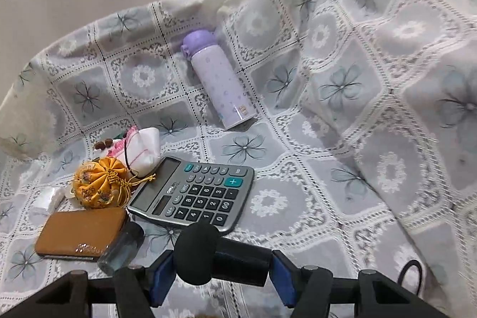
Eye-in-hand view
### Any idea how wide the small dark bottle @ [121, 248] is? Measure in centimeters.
3.0 cm, roughly.

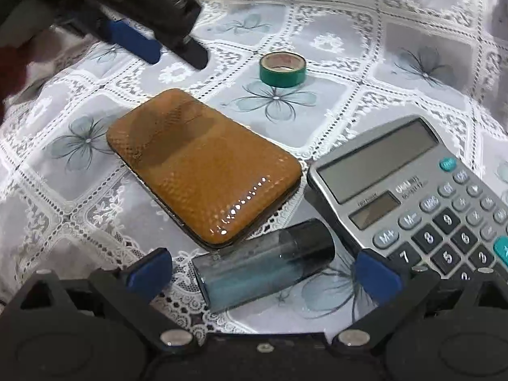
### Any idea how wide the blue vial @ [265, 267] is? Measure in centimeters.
2.6 cm, roughly.

